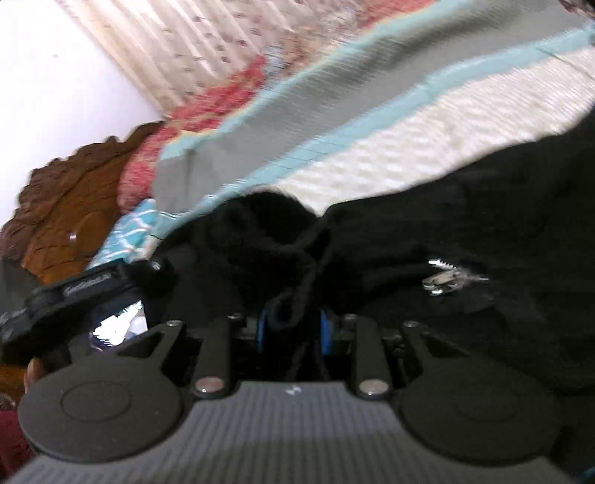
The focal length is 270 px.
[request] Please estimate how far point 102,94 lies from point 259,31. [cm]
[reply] 94.7cm.
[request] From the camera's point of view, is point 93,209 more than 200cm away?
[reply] No.
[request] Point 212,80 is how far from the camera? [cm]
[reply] 128.2cm.
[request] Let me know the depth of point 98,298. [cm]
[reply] 14.8cm.
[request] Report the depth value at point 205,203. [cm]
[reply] 71.3cm.
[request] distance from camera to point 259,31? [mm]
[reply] 1030mm.
